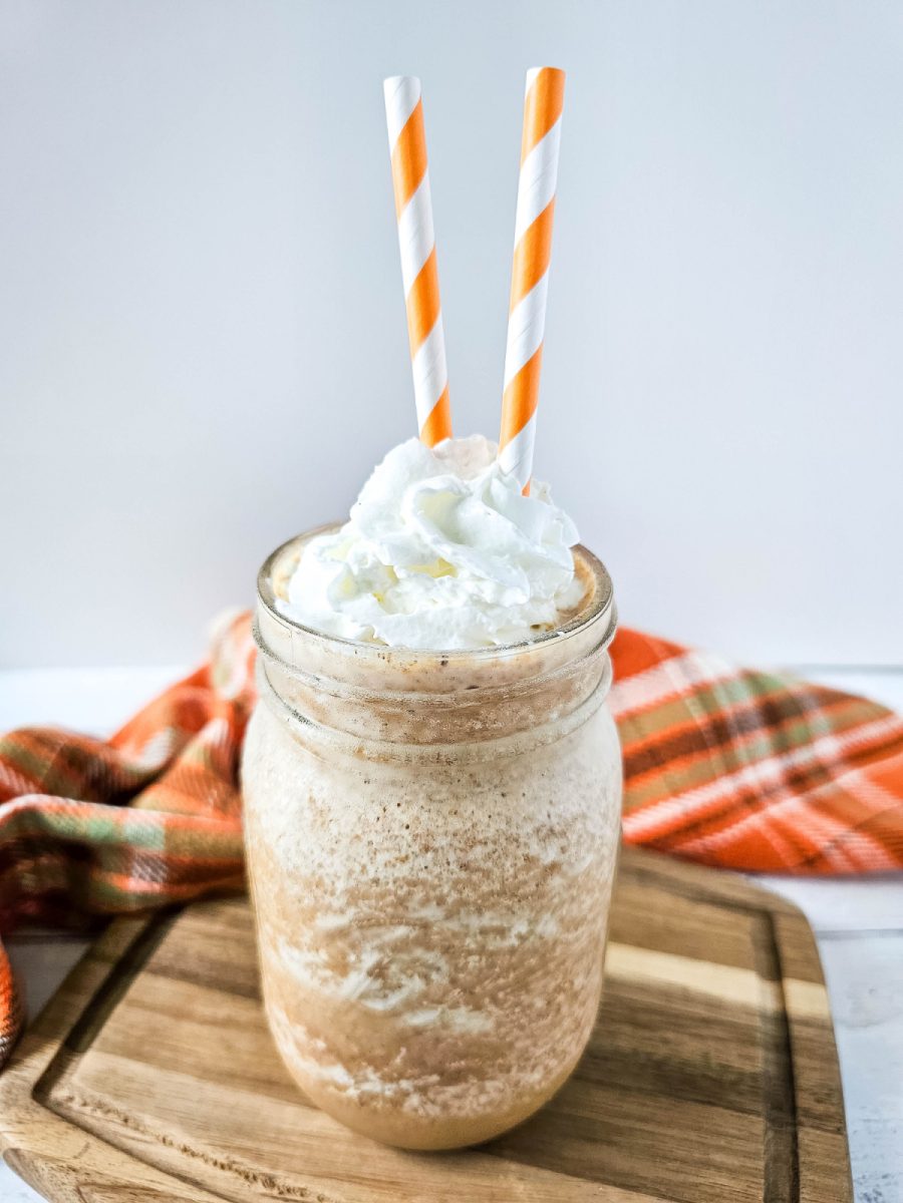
**Can I get the width of the orange striped straw near (531, 270)?**
6 millimetres

**check: width of the swirl of whipped cream near (438, 554) < 110 millimetres? True or false?**
True

**how long the beige blended beverage near (437, 739) in real life**
212 millimetres

**Longest visible extent of the glass jar lip near (460, 655)?**
70 millimetres

**Depth reading at the beige blended beverage near (437, 739)?**
277 millimetres

